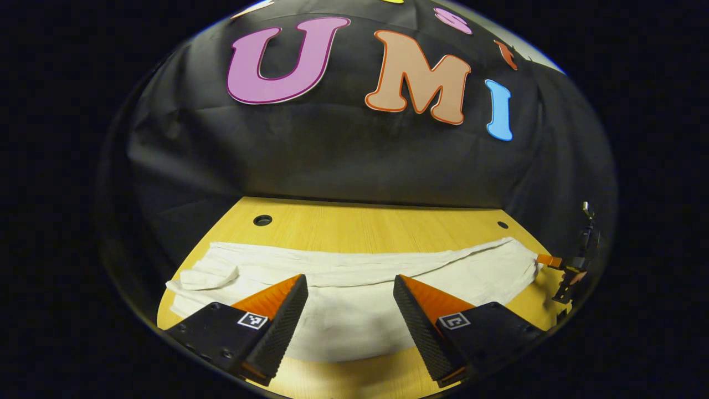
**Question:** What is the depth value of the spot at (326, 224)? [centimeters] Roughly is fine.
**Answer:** 46

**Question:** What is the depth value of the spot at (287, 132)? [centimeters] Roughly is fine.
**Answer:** 38

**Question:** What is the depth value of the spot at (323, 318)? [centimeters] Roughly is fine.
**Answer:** 21

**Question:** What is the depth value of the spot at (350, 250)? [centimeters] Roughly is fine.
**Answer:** 38

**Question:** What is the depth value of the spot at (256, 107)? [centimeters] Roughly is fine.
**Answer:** 32

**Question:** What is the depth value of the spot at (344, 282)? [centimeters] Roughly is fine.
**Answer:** 28

